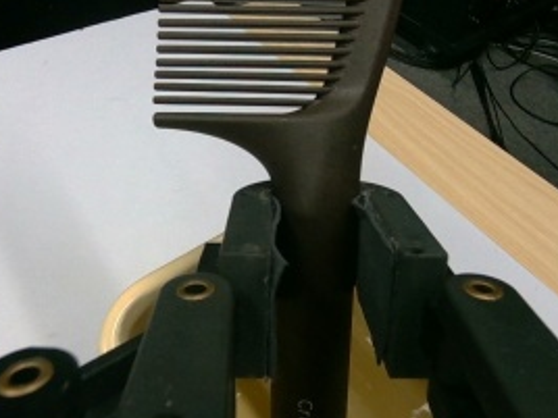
(1) is the dark brown comb at [284, 69] closer than 0.066 m to the camera
Solution: Nope
(2) From where this photo was taken, how far away is pixel [429, 211]? [metres] A rough figure will do.
Solution: 0.28
(3) Between pixel [121, 125] and pixel [330, 177], which is further from where the shot was taken?
Solution: pixel [121, 125]
